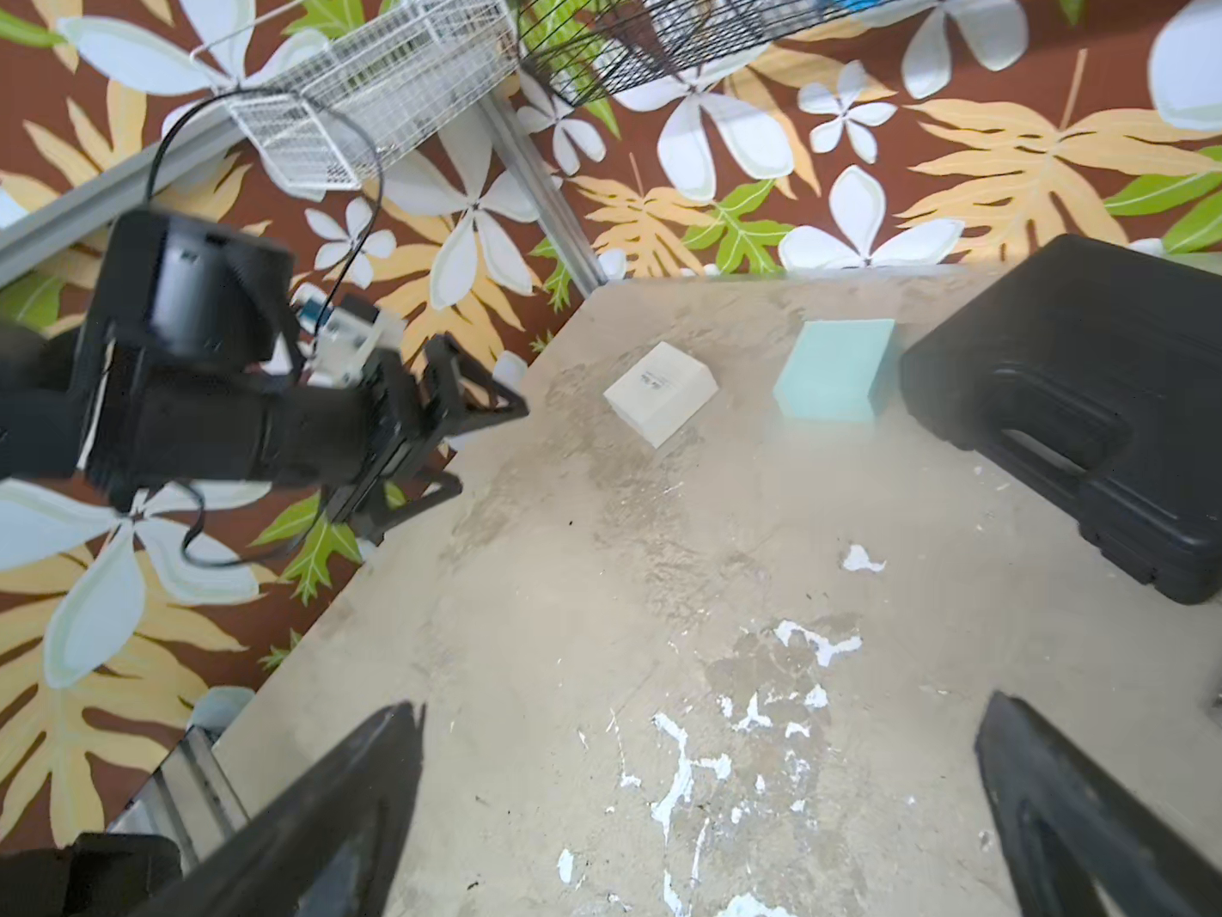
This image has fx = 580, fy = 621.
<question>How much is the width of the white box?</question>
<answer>0.096 m</answer>
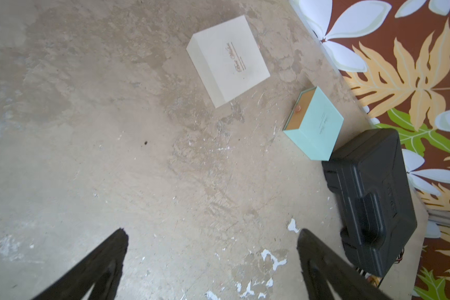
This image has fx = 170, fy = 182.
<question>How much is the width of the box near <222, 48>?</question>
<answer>0.097 m</answer>
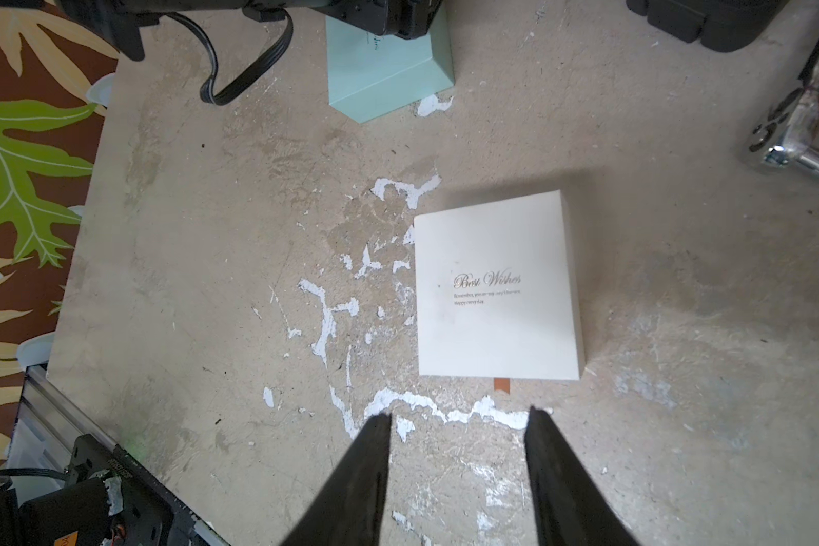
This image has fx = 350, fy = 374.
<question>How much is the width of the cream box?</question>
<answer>0.092 m</answer>
